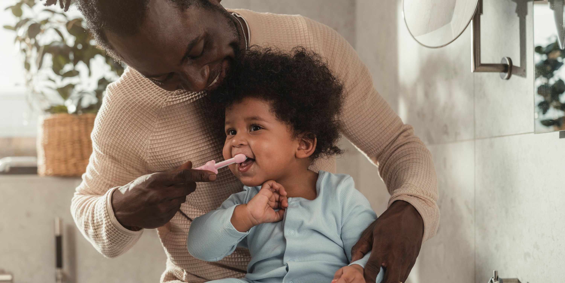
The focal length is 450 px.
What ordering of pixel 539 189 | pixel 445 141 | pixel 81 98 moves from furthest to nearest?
pixel 81 98 > pixel 445 141 > pixel 539 189

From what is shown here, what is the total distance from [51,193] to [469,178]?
5.93ft

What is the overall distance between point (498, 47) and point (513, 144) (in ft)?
0.71

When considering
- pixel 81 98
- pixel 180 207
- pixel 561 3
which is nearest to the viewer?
pixel 561 3

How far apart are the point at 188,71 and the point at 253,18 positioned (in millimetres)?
327

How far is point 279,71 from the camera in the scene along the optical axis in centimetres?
94

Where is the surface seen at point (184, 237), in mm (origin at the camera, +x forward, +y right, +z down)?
(1103, -239, 234)

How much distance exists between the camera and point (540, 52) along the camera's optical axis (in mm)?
826

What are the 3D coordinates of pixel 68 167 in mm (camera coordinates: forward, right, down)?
(2014, -951, 117)

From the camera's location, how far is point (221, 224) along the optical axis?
0.87 metres

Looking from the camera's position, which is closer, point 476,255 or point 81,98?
point 476,255

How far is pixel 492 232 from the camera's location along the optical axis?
1061 mm

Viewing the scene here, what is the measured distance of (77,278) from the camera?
2109 mm

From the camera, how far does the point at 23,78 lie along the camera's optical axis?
2395mm

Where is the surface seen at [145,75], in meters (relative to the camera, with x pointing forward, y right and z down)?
(0.85, -0.26, -0.12)

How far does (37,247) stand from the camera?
2.09m

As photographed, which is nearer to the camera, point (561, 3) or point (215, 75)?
point (561, 3)

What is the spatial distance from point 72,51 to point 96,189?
120cm

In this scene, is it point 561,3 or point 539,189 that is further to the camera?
point 539,189

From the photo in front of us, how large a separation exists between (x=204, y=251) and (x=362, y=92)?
535 millimetres

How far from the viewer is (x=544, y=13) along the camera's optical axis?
81cm

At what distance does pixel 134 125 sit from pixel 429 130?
90 centimetres

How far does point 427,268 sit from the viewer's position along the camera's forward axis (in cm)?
146
